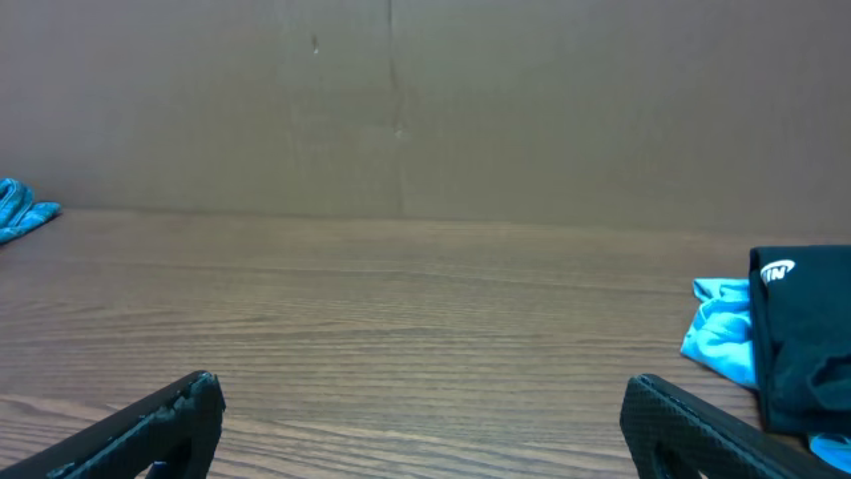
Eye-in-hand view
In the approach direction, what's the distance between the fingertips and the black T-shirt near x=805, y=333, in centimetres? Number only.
17.1

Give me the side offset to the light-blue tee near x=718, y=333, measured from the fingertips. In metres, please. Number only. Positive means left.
-0.249

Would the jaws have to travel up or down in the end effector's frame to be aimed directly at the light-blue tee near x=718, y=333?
down

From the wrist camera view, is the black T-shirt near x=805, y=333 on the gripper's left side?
no

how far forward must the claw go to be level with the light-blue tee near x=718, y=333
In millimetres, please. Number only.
225

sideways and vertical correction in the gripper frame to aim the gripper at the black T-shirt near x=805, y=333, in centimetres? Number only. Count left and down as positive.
[-26.3, 11.1]

